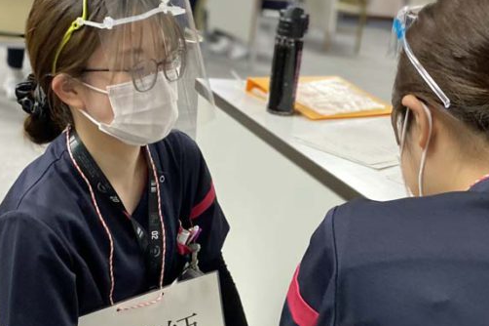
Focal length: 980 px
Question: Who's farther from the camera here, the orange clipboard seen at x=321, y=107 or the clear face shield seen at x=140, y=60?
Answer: The orange clipboard sits farther back.

